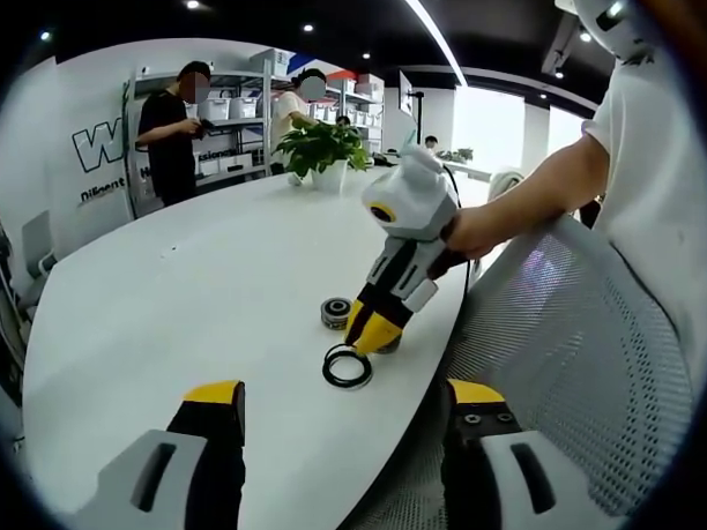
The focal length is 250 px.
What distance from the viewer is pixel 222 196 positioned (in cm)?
93.4

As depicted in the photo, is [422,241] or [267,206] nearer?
[422,241]

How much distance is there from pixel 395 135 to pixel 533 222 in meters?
5.756

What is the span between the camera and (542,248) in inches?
9.45

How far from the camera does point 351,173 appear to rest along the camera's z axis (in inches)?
55.43

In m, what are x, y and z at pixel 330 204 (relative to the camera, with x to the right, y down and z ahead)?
(-0.072, -0.193, 0.768)

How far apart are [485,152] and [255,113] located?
15.389 feet

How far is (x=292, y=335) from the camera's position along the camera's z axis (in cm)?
27.4

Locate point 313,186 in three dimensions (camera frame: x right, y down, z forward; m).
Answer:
(-0.176, -0.348, 1.034)

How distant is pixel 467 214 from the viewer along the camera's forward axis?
0.234 meters

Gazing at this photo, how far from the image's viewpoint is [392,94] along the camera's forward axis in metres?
4.781

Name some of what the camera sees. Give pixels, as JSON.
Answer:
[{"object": "ring", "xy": [348, 367]}]

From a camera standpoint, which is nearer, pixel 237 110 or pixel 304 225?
pixel 304 225

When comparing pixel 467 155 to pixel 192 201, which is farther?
pixel 467 155

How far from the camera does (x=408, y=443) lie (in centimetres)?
17.0

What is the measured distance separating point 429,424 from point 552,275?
0.202 meters

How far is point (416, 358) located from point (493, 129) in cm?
588.6

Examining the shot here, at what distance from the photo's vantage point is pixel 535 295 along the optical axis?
218 mm
